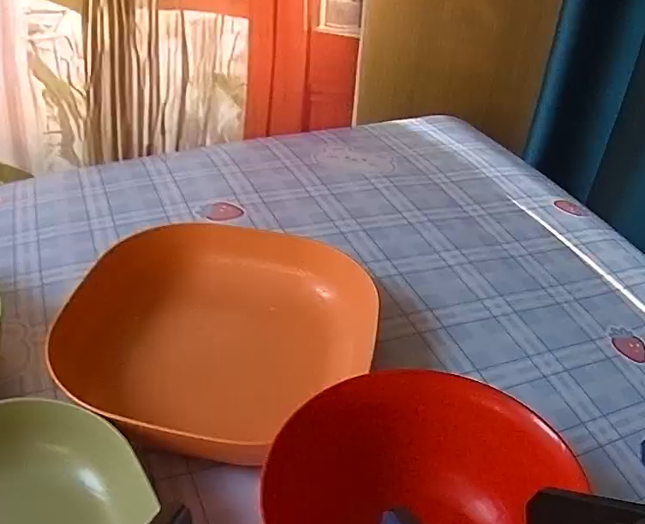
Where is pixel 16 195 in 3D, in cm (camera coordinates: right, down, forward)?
(-22.4, -5.5, 43.7)

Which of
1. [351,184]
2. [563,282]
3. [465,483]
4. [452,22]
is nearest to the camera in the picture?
[465,483]

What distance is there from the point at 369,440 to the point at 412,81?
1.722 ft

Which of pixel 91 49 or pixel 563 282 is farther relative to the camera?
pixel 91 49

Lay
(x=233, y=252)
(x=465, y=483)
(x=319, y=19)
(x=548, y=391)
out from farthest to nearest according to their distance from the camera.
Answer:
(x=319, y=19)
(x=233, y=252)
(x=548, y=391)
(x=465, y=483)

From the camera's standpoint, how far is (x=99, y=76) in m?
0.52

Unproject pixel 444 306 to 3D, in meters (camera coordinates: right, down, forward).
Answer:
(0.071, 0.025, 0.370)

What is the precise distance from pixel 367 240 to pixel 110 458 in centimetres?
23.8

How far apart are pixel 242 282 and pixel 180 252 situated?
3.9 centimetres

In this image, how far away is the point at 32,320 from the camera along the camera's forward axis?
32.4 centimetres

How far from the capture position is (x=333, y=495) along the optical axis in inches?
8.55

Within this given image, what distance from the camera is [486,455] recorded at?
0.743ft

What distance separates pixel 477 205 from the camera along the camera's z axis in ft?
1.56

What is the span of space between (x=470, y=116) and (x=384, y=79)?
0.17 metres

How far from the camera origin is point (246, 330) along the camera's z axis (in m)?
0.33

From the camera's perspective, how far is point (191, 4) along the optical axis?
20.11 inches

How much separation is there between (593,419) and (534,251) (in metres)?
0.15

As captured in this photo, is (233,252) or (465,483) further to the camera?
(233,252)

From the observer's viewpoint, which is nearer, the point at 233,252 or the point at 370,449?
the point at 370,449

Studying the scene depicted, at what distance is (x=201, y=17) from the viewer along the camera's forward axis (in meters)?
0.52

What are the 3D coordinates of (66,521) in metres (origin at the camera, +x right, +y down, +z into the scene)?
(-0.099, 0.098, 0.219)

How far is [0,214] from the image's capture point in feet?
1.35

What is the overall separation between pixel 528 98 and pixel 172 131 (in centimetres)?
41.9
